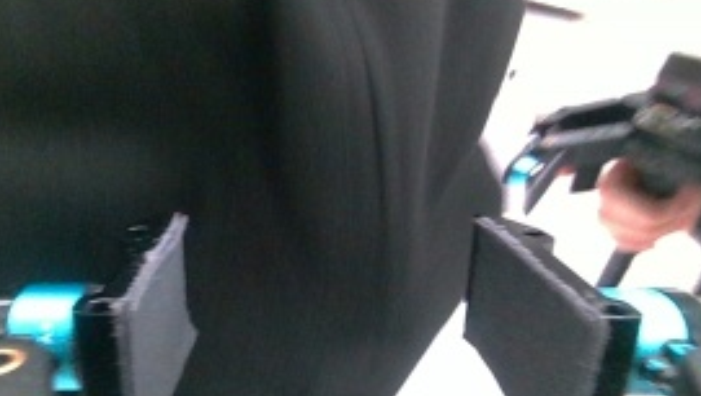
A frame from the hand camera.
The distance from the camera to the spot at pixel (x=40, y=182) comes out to 122 millimeters.
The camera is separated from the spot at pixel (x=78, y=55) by 114 millimeters.
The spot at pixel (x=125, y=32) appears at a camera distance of 116 millimeters.
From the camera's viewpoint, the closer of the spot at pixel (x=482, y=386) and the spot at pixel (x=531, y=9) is the spot at pixel (x=482, y=386).
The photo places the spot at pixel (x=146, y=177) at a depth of 131 millimeters.
